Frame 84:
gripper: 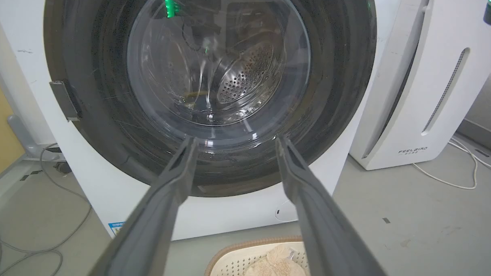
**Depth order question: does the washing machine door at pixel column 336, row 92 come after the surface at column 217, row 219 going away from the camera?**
no

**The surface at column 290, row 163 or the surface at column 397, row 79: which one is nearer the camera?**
surface at column 290, row 163

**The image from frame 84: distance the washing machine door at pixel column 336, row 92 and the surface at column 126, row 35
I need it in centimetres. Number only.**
34.9

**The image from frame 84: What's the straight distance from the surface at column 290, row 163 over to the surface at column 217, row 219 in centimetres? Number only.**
50.3

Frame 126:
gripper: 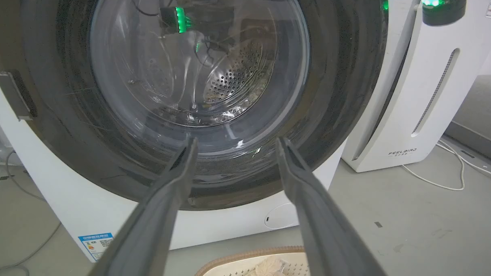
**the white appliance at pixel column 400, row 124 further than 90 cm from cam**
no

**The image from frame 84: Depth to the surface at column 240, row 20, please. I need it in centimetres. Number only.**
31.6

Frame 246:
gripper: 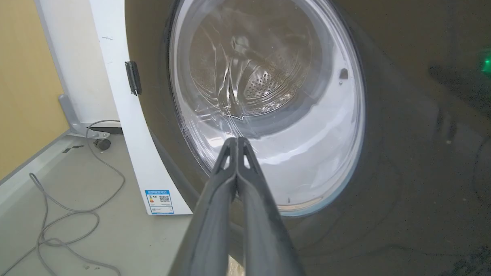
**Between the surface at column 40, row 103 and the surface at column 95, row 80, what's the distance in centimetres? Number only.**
22.6

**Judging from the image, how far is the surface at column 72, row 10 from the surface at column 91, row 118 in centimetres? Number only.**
48.4

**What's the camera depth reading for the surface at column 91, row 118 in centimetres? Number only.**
95.4

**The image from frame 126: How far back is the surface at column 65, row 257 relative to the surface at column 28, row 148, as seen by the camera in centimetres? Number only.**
20.9

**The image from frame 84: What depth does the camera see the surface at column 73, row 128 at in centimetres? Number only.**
31.8

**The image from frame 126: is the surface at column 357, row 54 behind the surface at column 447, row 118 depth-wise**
no

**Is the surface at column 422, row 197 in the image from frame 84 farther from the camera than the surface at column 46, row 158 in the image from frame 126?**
yes

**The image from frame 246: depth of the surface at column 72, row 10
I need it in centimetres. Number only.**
70.1

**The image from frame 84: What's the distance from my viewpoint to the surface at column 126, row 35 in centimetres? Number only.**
27.1

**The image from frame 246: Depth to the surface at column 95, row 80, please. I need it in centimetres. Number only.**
85.9

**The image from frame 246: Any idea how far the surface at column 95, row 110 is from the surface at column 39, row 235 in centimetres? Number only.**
59.1

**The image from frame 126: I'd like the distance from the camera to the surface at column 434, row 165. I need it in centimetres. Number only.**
87.1

